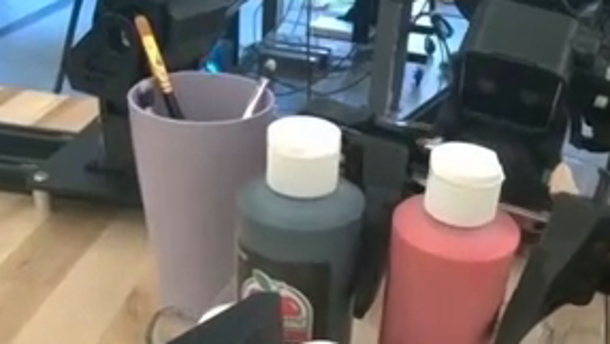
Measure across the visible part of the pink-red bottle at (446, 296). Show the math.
True size ≈ 4.1 cm
Edges: (386, 289), (501, 303)
Apparent size = √((501 - 386)² + (303 - 289)²) = 116 px
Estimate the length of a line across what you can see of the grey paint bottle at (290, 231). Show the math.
True size ≈ 4.5 cm
Edges: (237, 231), (359, 231)
Apparent size = 359 - 237 = 122 px
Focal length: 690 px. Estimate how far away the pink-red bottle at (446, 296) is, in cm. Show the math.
Depth = focal length × true size / apparent size = 690 × 4.1 / 116 = 24.4 cm
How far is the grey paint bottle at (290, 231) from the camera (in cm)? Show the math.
Depth = focal length × true size / apparent size = 690 × 4.5 / 122 = 25.5 cm
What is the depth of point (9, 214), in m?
0.48
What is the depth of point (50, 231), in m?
0.47
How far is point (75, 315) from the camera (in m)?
0.40
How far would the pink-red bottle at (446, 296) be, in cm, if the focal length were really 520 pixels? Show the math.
Depth = focal length × true size / apparent size = 520 × 4.1 / 116 = 18.4 cm
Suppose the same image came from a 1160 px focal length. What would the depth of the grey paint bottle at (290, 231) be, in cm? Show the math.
Depth = focal length × true size / apparent size = 1160 × 4.5 / 122 = 42.8 cm
